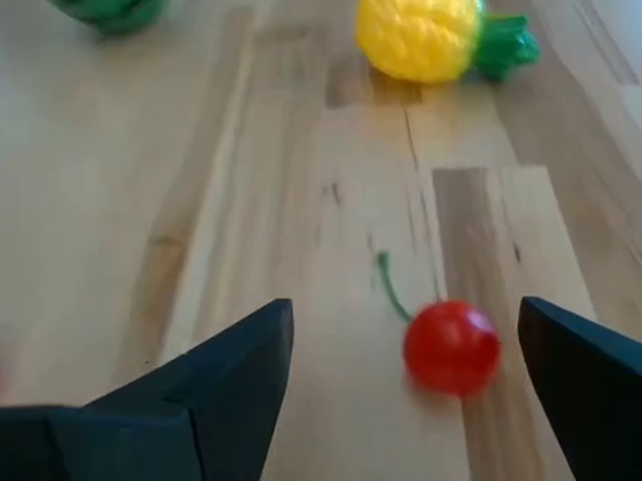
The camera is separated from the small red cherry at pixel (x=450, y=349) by 10.9 cm.
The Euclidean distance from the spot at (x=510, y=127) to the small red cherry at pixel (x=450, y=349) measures 11.0 cm.
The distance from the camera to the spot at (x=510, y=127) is 17.4 cm.
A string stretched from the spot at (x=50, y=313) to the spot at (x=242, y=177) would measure 7.9 cm.
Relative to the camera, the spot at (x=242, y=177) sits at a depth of 17.5 cm.
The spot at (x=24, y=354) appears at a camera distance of 14.2 cm.
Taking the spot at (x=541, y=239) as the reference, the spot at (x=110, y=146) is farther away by 5.4 cm.
